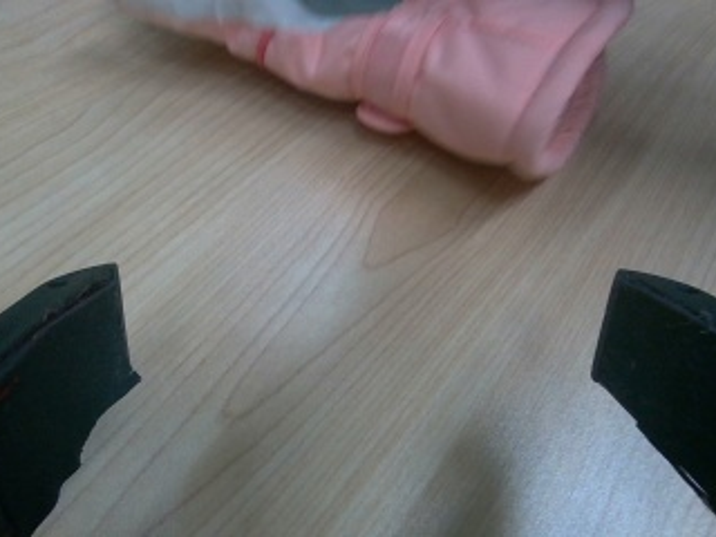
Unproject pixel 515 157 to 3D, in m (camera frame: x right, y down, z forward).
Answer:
(0.046, -0.033, 0.147)

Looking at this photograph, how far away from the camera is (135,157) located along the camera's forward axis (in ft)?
0.554

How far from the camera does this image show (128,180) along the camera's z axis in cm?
16.2

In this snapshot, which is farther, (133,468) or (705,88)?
(705,88)

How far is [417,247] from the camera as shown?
15.2cm

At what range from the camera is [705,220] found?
0.539 ft

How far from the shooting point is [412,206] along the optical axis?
0.162 meters

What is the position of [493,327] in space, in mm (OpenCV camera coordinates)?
(37, 16, 138)

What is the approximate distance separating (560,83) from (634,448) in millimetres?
95

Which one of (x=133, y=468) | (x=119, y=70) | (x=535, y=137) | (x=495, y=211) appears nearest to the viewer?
(x=133, y=468)

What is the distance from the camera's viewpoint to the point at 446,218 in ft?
0.523

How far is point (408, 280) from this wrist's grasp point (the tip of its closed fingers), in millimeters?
35

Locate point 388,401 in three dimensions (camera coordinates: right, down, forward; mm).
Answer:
(7, 34, 124)

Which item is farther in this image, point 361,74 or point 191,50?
point 191,50

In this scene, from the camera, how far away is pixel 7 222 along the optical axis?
14.9cm

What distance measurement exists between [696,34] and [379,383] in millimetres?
222

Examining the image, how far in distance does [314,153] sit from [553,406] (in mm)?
111

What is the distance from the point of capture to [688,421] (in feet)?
0.253

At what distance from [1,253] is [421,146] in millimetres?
145

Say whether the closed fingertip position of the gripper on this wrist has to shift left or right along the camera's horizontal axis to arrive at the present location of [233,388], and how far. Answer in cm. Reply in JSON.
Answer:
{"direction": "left", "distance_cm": 3.2}

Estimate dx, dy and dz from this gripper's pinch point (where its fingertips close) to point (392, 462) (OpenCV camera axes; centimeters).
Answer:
(0.8, 3.8, 0.2)

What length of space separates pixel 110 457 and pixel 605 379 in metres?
0.109

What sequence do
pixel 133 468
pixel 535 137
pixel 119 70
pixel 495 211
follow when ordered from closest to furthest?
pixel 133 468, pixel 535 137, pixel 495 211, pixel 119 70

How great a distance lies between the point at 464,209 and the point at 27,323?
0.131 m

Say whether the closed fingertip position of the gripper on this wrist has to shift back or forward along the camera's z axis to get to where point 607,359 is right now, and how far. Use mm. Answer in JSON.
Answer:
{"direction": "back", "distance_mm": 21}

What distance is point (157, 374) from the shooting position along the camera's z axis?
0.123 metres

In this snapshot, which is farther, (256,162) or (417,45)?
(256,162)
